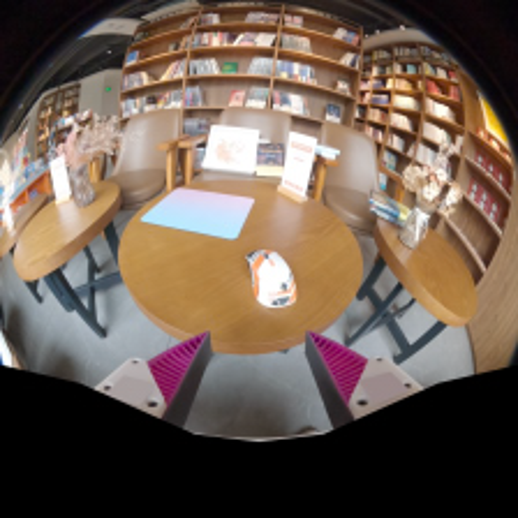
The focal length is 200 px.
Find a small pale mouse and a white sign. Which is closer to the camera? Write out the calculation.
Small pale mouse: pixel (274, 285), depth ~ 30.6 cm
White sign: pixel (297, 165), depth ~ 57.3 cm
Comparison: 30.6 < 57.3
Answer: small pale mouse
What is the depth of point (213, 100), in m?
1.67
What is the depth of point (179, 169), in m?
1.20
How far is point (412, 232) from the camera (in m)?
0.50
